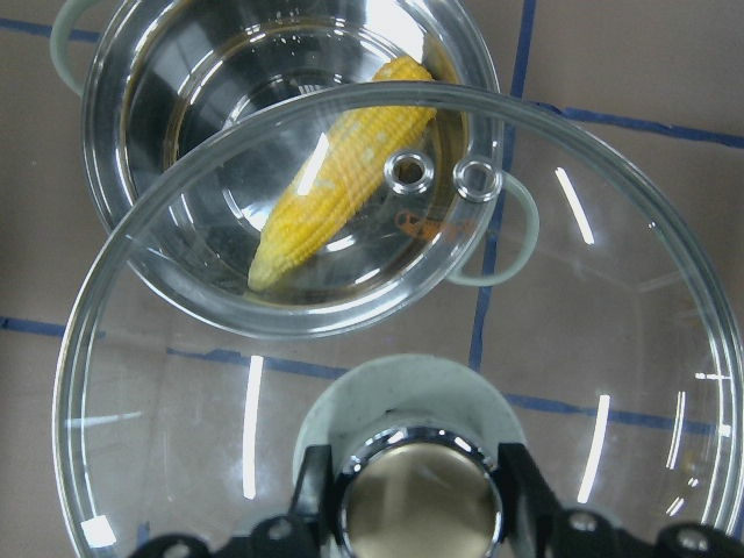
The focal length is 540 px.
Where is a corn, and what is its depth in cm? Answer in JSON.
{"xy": [340, 177], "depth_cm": 33.2}
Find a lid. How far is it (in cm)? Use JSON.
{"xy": [608, 343], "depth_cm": 44.4}
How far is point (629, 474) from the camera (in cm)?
44.4
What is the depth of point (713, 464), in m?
0.196
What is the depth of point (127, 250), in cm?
19.4
